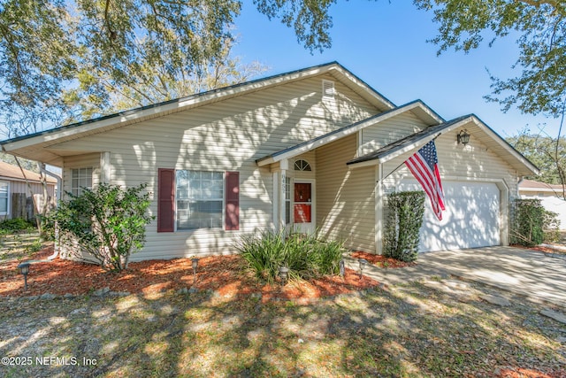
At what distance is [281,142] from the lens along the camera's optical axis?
820 centimetres

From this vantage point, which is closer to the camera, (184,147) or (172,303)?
(172,303)

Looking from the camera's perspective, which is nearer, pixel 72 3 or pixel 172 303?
pixel 172 303

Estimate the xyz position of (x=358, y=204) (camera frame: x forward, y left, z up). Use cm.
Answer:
(796, -231, -46)

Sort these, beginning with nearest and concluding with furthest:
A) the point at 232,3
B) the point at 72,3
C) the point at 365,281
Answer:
1. the point at 365,281
2. the point at 232,3
3. the point at 72,3

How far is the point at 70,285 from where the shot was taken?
4.81m

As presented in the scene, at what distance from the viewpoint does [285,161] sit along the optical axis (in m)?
6.80

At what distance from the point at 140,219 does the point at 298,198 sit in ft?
18.1

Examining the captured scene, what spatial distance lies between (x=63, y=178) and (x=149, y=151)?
2.59 m

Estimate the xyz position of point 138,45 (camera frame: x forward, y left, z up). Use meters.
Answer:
(9.31, 5.17, 5.13)

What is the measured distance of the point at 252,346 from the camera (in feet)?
9.86

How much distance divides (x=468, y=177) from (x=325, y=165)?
4.74m

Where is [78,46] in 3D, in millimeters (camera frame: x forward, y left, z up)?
(9594, 7545, 5247)

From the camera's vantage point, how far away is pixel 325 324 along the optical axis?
3527 mm

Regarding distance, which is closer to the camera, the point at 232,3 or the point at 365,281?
the point at 365,281

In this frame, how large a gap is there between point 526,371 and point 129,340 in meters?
4.39

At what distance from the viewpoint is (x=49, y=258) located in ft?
22.4

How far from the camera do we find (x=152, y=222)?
6.62 meters

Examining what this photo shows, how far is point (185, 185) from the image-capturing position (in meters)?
7.03

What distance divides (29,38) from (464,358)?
13250 mm

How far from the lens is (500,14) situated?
8.87 metres

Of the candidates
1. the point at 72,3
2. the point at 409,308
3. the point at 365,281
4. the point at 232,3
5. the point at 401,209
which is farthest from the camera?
the point at 72,3

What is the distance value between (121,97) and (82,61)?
629cm
